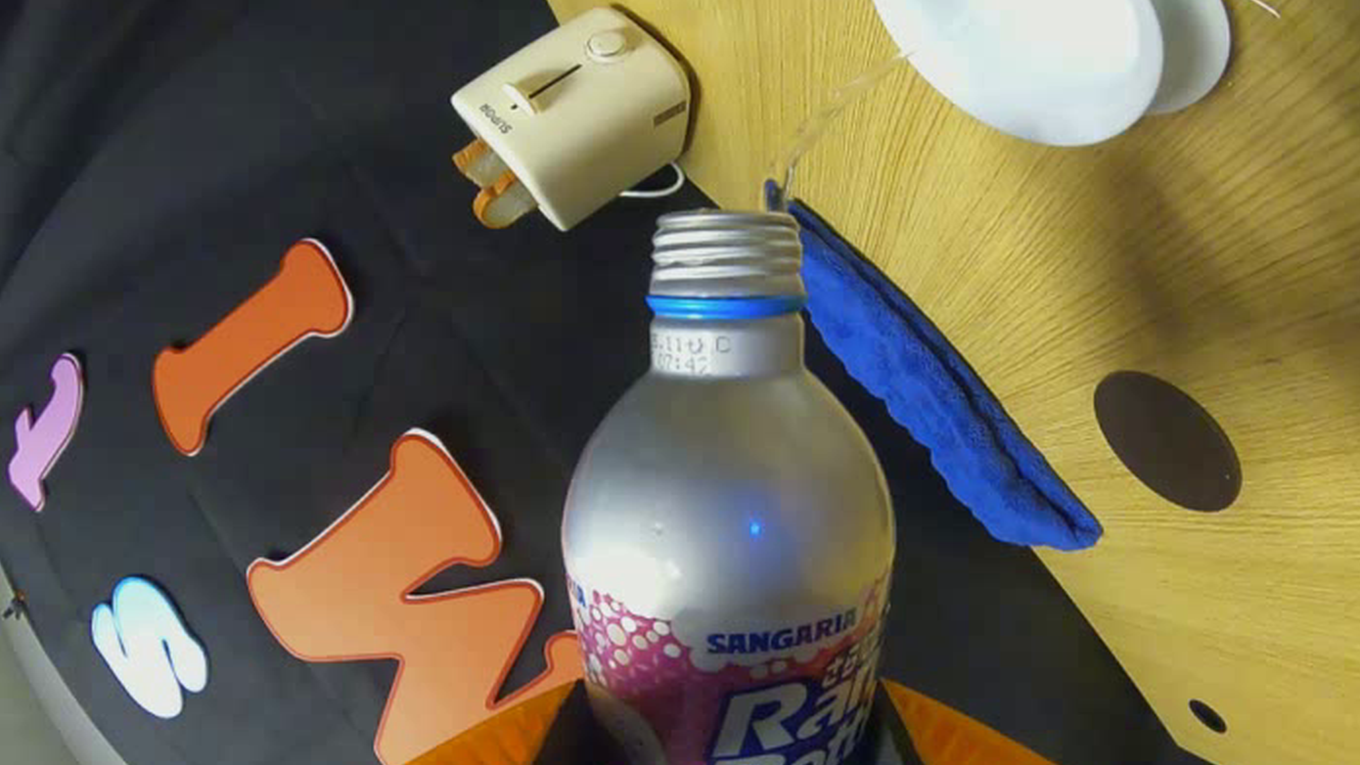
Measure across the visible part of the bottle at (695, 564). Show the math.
Real size ≈ 5.0 cm
Edges: (566, 564), (889, 564)
Size in the image = 889 − 566 = 323 px
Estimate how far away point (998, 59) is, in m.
0.121
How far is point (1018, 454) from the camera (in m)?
0.412
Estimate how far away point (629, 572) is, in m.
0.088
